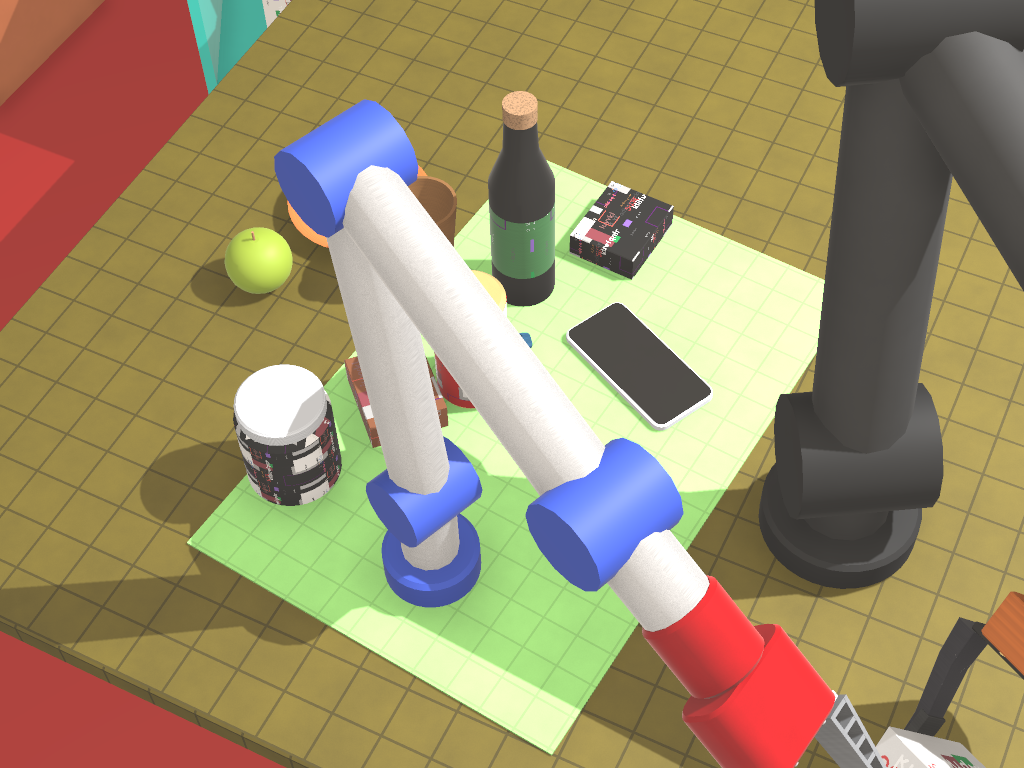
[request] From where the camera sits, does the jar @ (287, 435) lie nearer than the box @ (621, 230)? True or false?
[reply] True
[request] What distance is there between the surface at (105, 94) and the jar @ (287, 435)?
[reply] 199 cm
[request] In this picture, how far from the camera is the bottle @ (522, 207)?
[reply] 139 cm
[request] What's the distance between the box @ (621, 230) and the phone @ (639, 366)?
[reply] 15 cm
